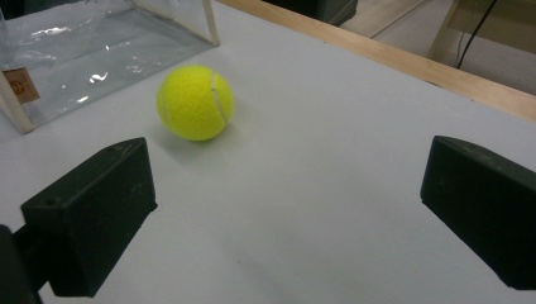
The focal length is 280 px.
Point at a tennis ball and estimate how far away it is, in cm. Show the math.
Position in the image: (194, 98)
Endpoints: (157, 103), (233, 103)
Apparent size = 233 - 157 = 76 px
Actual size ≈ 6.3 cm
Distance from the camera = focal length * actual size / apparent size = 280 * 6.3 / 76 = 23.2 cm
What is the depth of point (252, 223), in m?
0.210
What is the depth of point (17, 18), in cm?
43.9
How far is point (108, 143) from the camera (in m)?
0.261
